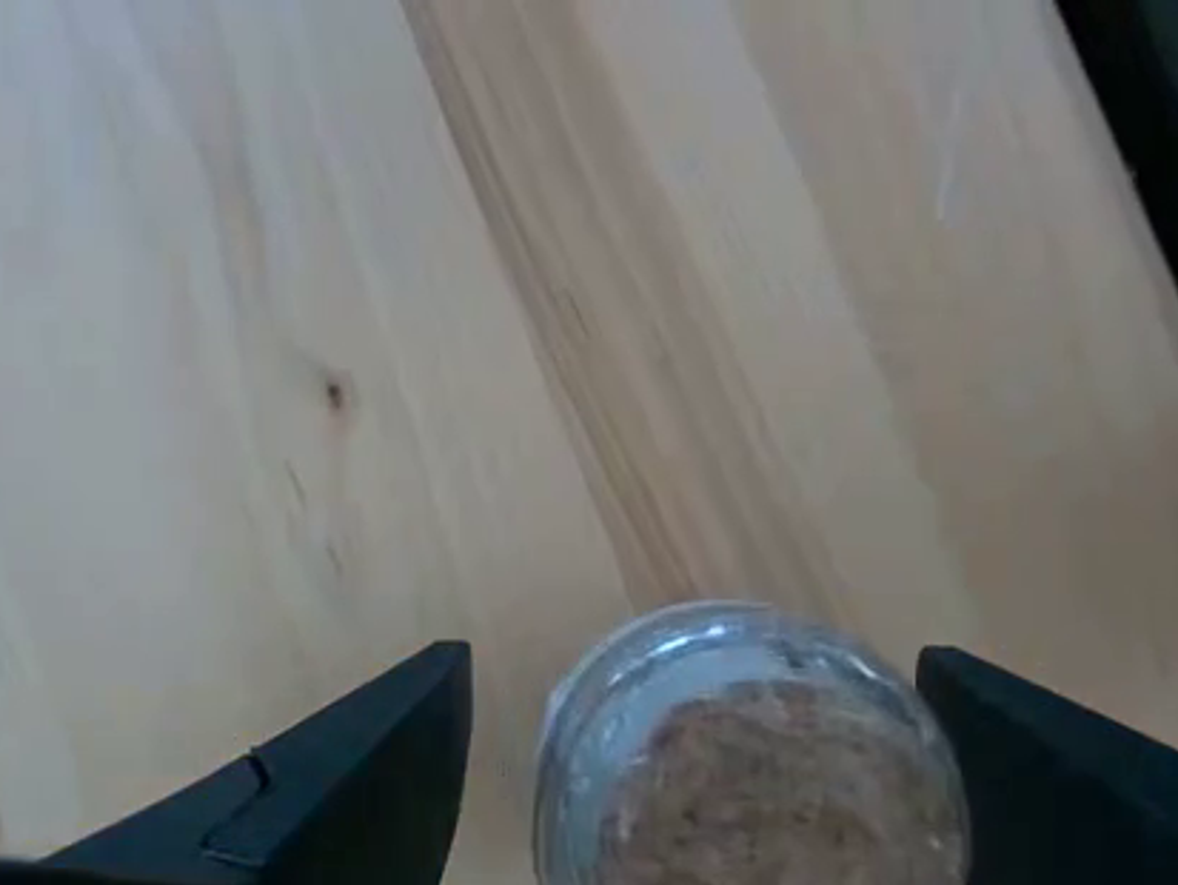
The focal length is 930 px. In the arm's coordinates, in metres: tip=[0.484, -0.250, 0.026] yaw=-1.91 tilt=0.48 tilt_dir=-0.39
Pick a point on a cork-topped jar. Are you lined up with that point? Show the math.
Cork-topped jar: at (754, 815)
Spot straight below the gripper: (689, 684)
Gap right in the picture: about 0.001 m
Gap up in the picture: about -0.008 m
Picture right, in the arm's axes = (cos(yaw), sin(yaw)) = (cos(-1.91), sin(-1.91)) = (-0.333, -0.943)
Picture up, in the arm's axes = (-sin(yaw), cos(yaw)) = (0.943, -0.333)
Move = gap right * picture right + gap up * picture up = 0.001 * (-0.333, -0.943) + (-0.008) * (0.943, -0.333) = (-0.008, 0.002) m
Target = tip + move = (0.484, -0.250) + (-0.008, 0.002) = (0.476, -0.248) m
Length of the move = sqrt((-0.008)^2 + 0.002^2) = 0.008 m
Lined up (within 0.02 m)? 0.008 < 0.02, so yes
